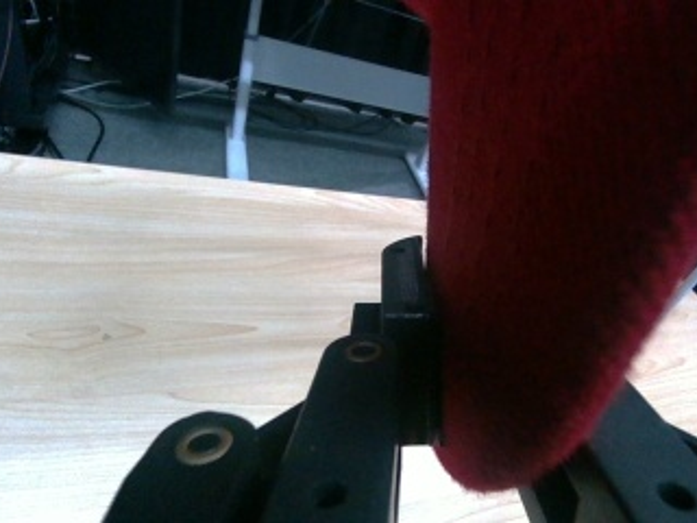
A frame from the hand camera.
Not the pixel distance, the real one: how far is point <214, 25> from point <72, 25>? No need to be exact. 45 cm
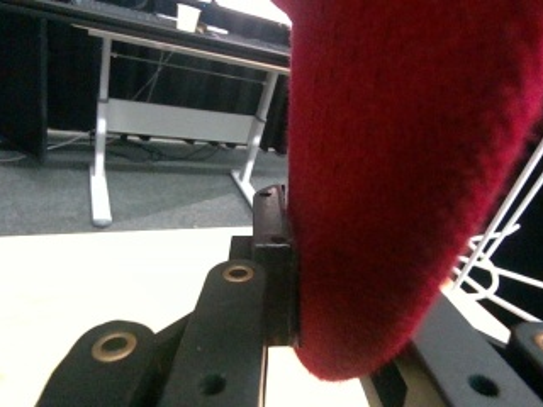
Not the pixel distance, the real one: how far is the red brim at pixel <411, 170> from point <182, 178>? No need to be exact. 185 cm
